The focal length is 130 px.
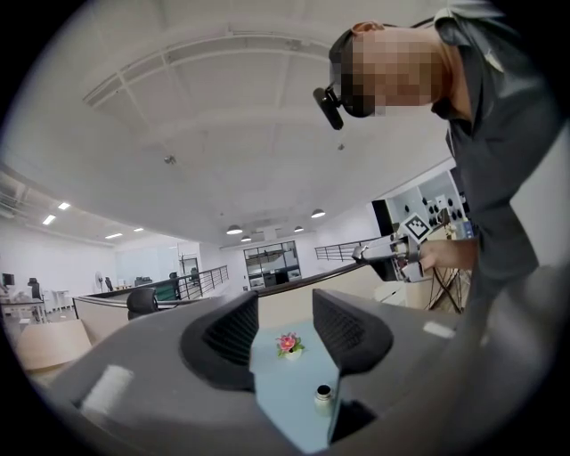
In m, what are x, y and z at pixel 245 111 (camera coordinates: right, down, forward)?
(-0.686, -1.914, 1.769)

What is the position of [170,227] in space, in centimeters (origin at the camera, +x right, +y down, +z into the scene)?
(-293.4, 1.3, 277.3)

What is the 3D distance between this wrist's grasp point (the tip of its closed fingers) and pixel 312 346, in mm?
727

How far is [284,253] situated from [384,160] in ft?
19.47

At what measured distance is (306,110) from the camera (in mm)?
1944

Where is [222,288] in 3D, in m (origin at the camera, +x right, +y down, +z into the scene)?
(-2.849, 2.702, 5.297)

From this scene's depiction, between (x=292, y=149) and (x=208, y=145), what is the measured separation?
1.77 m

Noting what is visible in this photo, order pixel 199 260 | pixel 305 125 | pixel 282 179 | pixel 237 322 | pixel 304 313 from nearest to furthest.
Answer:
pixel 237 322
pixel 304 313
pixel 305 125
pixel 282 179
pixel 199 260

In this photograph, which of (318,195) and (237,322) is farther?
(318,195)

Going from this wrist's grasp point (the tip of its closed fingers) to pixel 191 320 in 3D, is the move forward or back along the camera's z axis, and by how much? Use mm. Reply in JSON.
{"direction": "back", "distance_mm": 65}

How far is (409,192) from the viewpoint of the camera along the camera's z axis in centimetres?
368.4

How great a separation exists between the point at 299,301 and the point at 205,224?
4805mm

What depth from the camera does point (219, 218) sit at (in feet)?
16.65

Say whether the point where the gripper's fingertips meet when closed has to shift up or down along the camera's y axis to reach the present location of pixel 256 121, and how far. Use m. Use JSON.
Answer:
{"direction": "up", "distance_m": 1.927}

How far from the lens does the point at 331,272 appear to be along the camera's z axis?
1028mm

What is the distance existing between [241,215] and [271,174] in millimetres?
2508

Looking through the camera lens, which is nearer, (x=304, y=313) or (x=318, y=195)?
(x=304, y=313)

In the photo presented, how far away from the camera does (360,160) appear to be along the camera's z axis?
3368mm

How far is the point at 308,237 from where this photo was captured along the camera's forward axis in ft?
23.68

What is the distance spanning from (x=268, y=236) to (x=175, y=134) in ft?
18.48

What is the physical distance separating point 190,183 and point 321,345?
4023 millimetres

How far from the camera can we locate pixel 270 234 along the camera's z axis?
682.5 cm

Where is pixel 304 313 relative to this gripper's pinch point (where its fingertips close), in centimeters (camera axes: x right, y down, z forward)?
(11.7, 57.5, 75.6)

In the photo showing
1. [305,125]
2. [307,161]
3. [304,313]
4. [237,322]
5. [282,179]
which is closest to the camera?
[237,322]

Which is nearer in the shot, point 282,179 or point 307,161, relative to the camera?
point 307,161

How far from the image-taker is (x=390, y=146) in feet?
8.17

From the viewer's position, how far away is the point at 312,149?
9.368 feet
